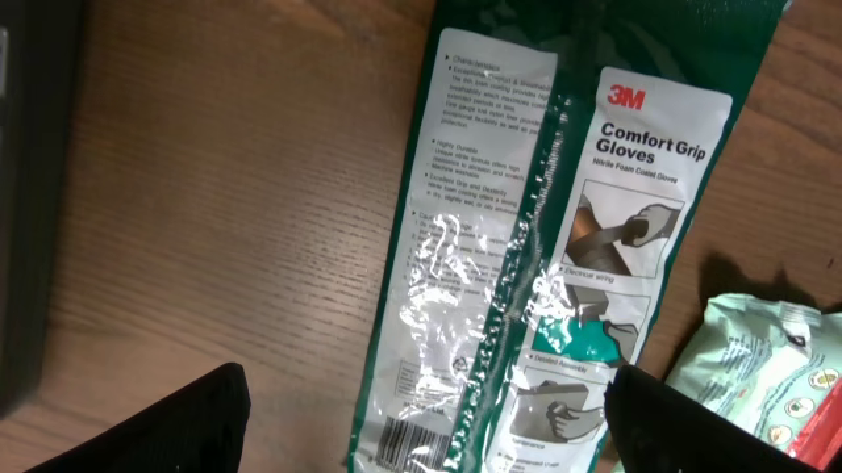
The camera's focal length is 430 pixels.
**Sliding a ruler held flat across the picture from its bottom edge upward, which of the package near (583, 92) or the barcode does the ruler reach first?**
the barcode

**Assuming the lens faces north, is the barcode west or east of the package?**
west

**If x were measured rightward from the left edge, which of the package and the image centre would have the higher x, the centre or the object?**
the object

